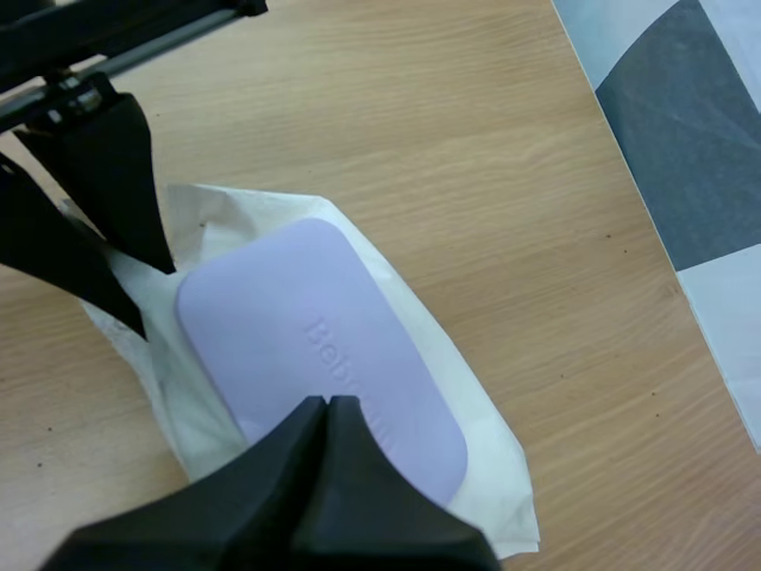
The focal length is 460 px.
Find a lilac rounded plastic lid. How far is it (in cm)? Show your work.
Location: (287, 320)
Opposite edges: (244, 432), (407, 334)
Size in the image = √((407 − 244)² + (432 − 334)²) = 190 px
True size ≈ 6.0 cm
Distance from the camera = focal length × true size ÷ size in the image = 460 × 6.0 ÷ 190 = 14.5 cm
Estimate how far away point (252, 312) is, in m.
0.13
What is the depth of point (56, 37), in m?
0.09
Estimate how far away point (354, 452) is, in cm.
8.3
